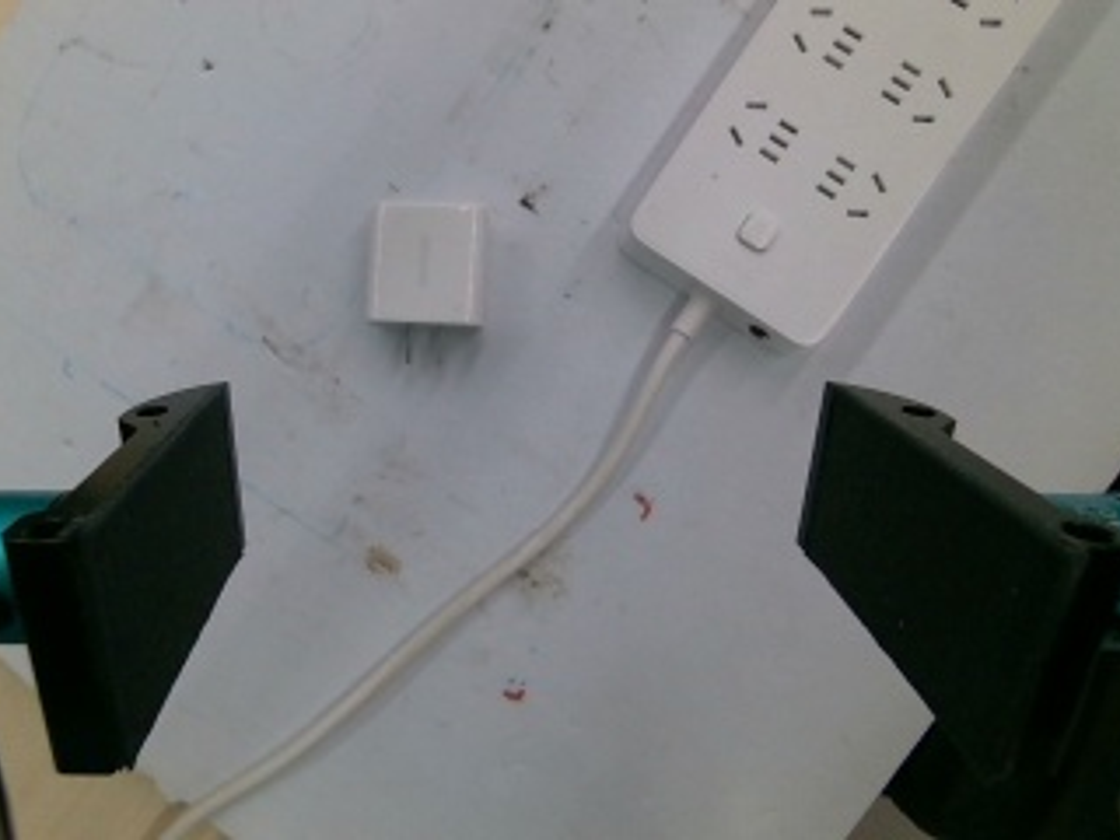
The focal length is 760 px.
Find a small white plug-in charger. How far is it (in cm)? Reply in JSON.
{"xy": [425, 278], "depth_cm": 30.0}
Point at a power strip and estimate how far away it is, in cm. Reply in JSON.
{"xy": [866, 78], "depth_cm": 28.2}
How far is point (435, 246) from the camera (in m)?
0.30
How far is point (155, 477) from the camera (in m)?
0.08
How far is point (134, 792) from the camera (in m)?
0.34
